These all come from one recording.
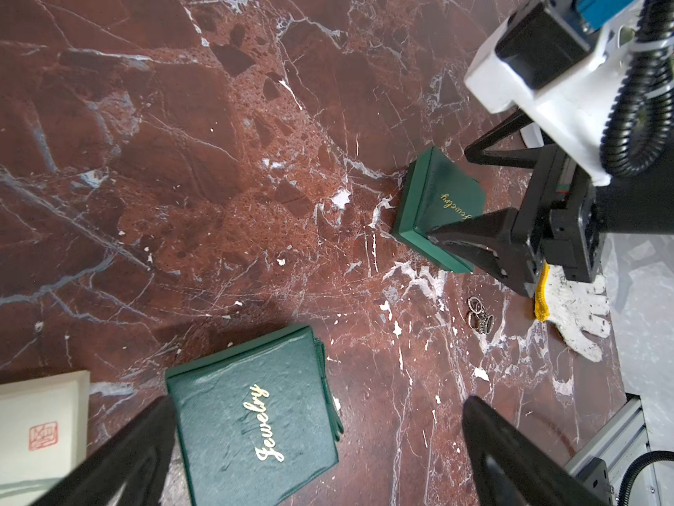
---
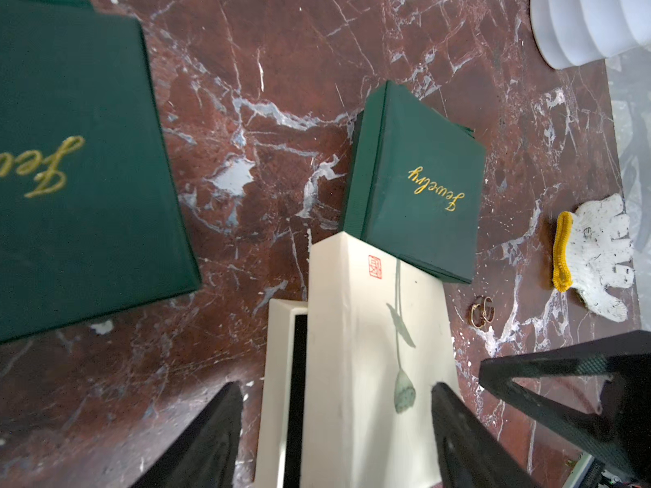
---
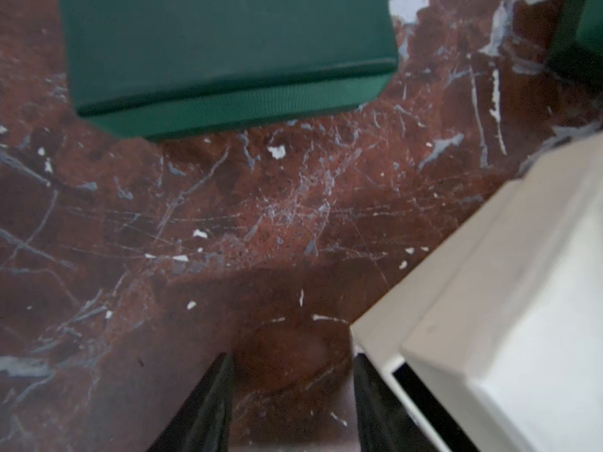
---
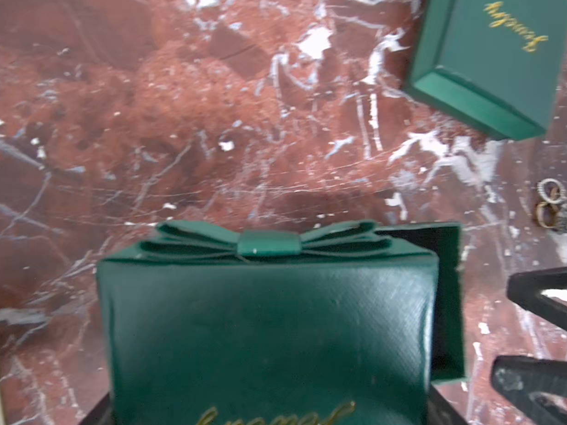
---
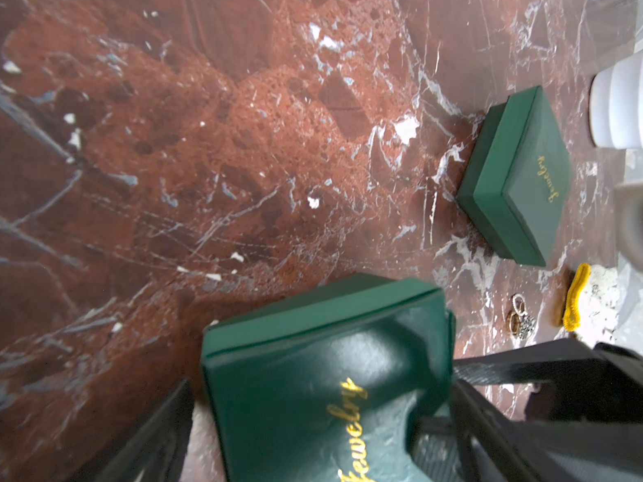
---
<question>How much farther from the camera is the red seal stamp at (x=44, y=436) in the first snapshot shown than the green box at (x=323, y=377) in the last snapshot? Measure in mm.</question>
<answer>21 millimeters</answer>
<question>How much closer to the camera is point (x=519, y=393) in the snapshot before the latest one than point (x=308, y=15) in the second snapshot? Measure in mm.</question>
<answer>32 millimeters</answer>
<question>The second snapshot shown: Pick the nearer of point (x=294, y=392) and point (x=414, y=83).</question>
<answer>Point (x=294, y=392)</answer>
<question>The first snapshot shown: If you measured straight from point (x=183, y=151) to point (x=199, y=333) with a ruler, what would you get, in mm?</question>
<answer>114 millimeters</answer>
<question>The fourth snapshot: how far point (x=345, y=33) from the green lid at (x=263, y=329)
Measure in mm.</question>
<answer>175 millimeters</answer>
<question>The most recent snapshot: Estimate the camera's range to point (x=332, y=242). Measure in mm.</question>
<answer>138 millimeters</answer>
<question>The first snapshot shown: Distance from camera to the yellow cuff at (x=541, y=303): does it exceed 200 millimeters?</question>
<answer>Yep</answer>
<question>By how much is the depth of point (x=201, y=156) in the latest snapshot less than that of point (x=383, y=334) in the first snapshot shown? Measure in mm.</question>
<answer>156 millimeters</answer>
